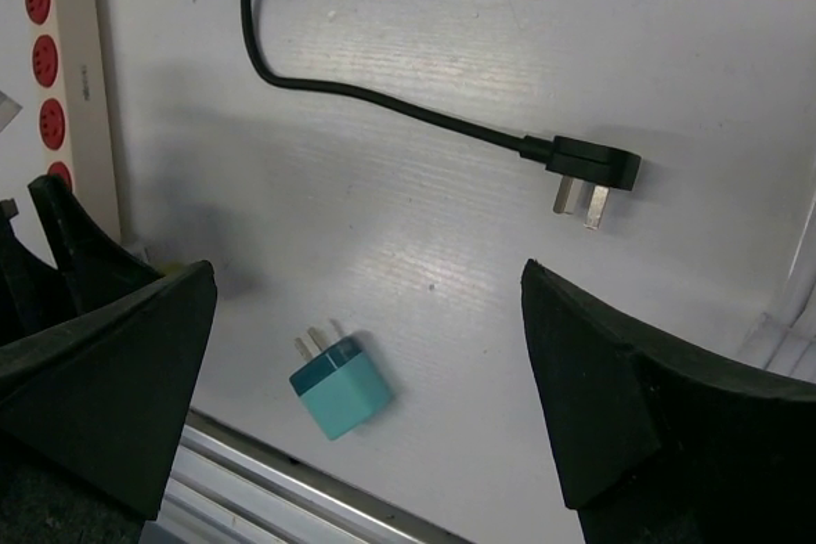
The teal plug located at 342,388 — depth? Report lengths in metres. Answer in a sentence.
Relative to the camera, the teal plug located at 342,388 sits at a depth of 0.303 m.
Work out how far the gripper fingertips are from the black plug located at 595,169. Report lengths in metres. Answer in a sentence.
The distance from the fingertips to the black plug located at 595,169 is 0.131 m.
Is the teal plug located at 342,388 left or right of the robot hand? Answer in a sentence.
To reach the teal plug located at 342,388, the hand has to go left.
